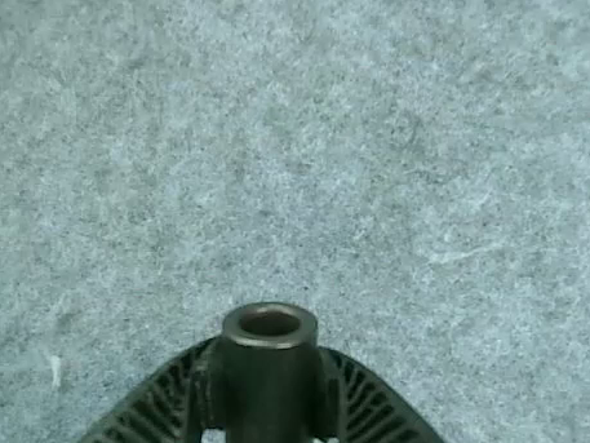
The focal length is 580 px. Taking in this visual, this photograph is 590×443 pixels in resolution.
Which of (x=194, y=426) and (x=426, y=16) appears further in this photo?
(x=426, y=16)

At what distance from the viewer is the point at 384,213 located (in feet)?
0.627

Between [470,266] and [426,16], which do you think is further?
[426,16]

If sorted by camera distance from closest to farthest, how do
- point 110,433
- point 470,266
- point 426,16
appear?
point 110,433, point 470,266, point 426,16

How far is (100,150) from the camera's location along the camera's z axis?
21.1cm

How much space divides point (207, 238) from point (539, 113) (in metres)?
0.117

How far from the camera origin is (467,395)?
0.175 metres

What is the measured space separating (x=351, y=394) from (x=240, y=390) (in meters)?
0.022

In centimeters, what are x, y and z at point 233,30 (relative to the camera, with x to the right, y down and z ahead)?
(-2.2, -6.9, 21.4)

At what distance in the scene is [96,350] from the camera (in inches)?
7.68

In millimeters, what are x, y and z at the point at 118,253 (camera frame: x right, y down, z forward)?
(-61, 11, 202)

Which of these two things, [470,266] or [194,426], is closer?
[194,426]

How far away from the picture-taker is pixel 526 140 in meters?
0.190

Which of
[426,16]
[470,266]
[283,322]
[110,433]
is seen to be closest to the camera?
[110,433]

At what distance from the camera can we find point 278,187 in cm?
19.8

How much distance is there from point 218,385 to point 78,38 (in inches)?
6.34

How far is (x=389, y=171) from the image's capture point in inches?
7.65

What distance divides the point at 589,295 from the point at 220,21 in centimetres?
15.5

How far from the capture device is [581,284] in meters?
0.178

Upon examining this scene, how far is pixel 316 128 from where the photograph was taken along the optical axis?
201 mm

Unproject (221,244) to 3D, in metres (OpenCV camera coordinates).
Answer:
(-0.025, 0.008, 0.197)

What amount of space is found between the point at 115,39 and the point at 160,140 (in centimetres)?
4.4

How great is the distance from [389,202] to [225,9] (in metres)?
0.093
